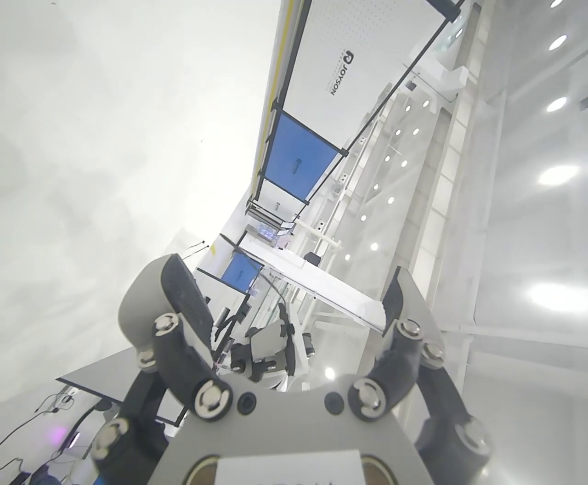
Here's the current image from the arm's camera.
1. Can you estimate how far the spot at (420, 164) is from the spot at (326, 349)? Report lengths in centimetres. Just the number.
407
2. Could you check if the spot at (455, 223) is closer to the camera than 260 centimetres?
no
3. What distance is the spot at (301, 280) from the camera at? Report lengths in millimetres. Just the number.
3025
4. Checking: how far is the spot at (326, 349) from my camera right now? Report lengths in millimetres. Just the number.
3860
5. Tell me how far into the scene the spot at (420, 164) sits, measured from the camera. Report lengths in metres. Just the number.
4.07
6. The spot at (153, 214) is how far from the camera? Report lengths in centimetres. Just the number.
29
